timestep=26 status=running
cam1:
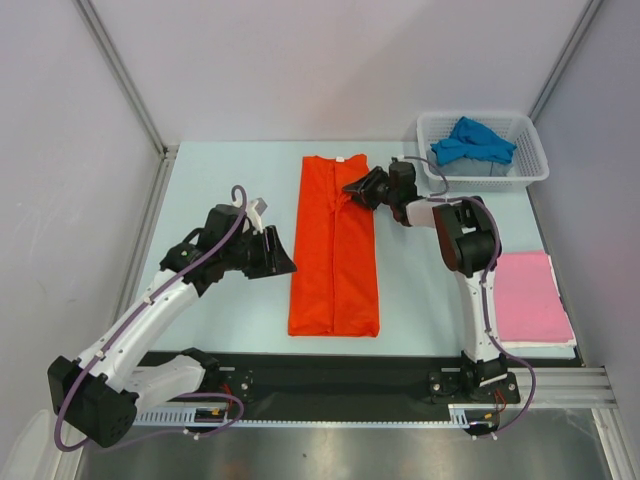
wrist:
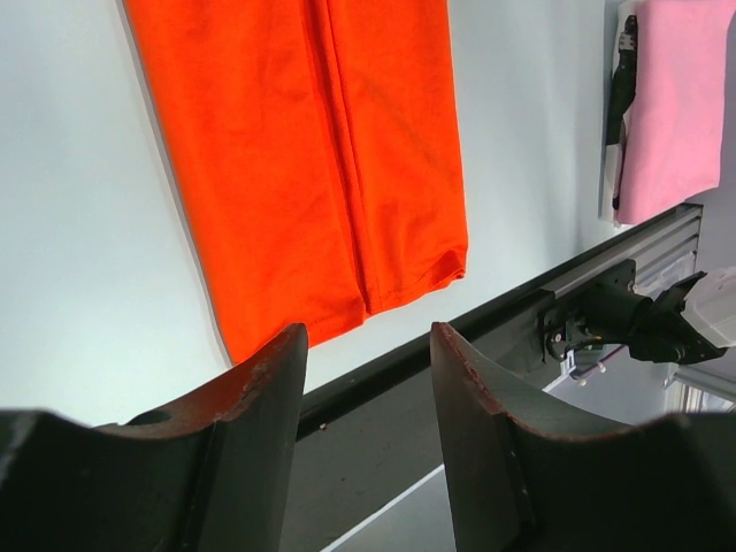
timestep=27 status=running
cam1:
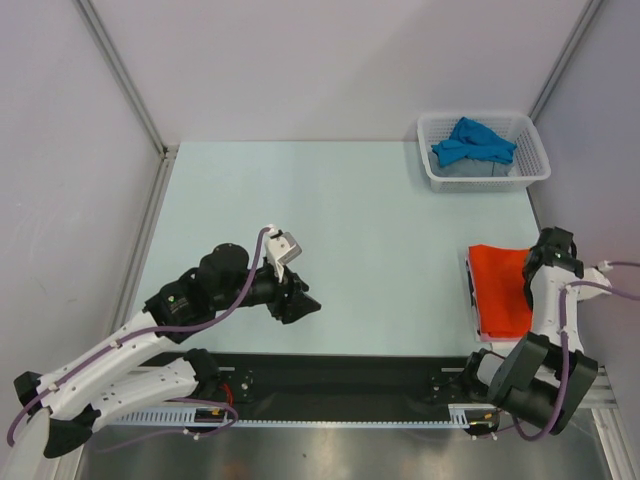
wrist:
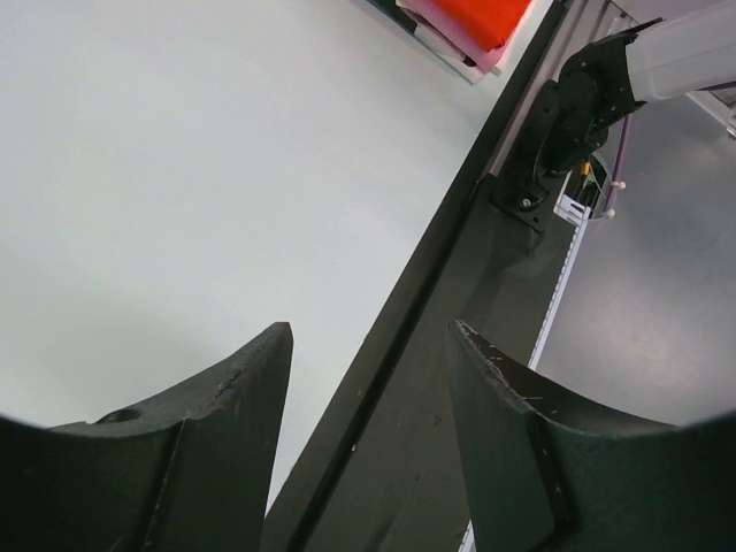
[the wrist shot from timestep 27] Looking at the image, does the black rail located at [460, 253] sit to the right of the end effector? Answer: Yes.
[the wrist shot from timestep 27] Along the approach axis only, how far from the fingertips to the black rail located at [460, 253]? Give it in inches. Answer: 8.7 in.
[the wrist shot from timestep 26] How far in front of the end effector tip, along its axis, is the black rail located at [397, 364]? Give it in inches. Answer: Estimated 4.7 in.
